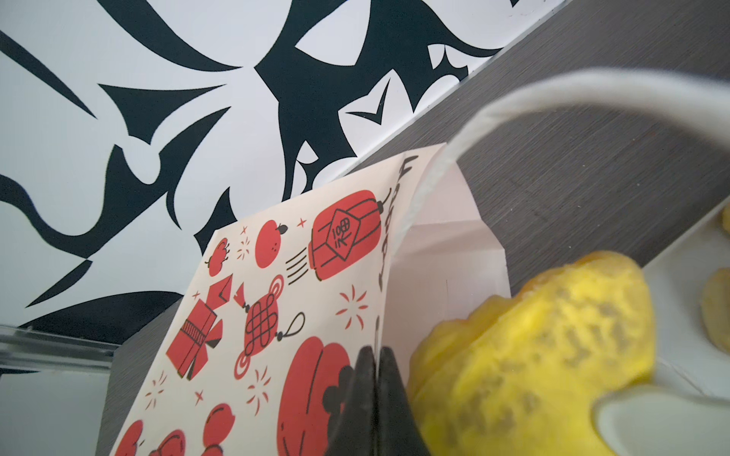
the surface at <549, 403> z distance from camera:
8.5cm
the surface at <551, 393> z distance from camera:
8.5cm
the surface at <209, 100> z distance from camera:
31.0cm
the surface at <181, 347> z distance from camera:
19.4cm
